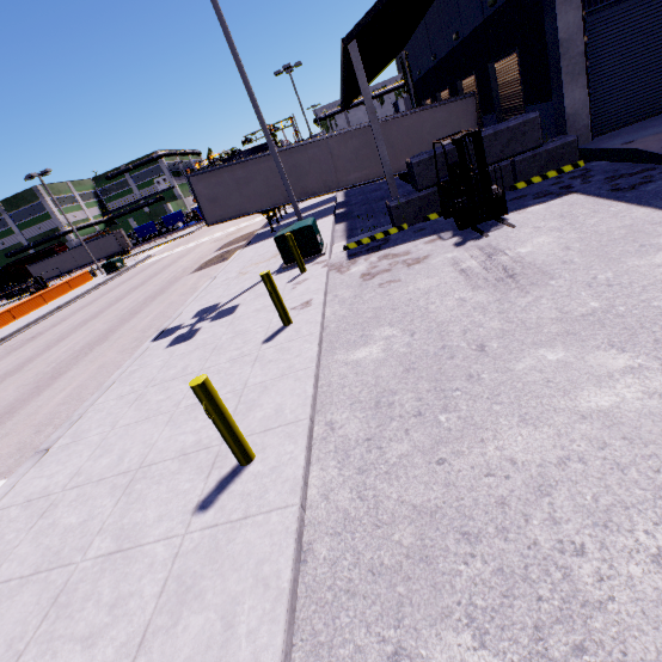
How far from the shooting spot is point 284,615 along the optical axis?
2.81 m

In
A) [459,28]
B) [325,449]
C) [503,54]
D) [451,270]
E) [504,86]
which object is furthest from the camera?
[459,28]

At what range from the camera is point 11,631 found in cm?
365

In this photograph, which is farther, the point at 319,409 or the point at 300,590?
the point at 319,409

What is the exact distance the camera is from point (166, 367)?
8458mm

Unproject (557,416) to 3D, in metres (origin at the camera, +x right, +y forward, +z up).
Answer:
(2.21, 3.62, -0.83)

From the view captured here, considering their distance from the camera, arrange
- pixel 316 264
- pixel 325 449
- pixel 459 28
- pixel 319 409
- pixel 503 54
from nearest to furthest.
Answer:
1. pixel 325 449
2. pixel 319 409
3. pixel 316 264
4. pixel 503 54
5. pixel 459 28

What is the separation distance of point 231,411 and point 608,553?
4.67 metres

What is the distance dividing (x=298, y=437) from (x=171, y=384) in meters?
3.98

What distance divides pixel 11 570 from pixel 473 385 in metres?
5.65

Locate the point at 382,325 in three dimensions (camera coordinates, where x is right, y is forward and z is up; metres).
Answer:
(0.93, 6.74, 0.09)

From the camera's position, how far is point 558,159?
11.5 metres

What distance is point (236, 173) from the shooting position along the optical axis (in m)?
20.6

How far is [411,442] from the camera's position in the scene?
404 cm

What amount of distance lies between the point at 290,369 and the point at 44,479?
4.06 metres

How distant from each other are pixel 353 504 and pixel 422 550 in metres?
0.82

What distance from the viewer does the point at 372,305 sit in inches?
304

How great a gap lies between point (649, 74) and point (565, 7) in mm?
3556

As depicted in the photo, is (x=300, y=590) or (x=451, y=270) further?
(x=451, y=270)

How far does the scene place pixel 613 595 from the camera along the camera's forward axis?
2286 mm

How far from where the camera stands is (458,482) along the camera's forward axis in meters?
3.40

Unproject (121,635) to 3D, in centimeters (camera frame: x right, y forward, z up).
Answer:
(-171, 318, -248)

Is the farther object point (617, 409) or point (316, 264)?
point (316, 264)
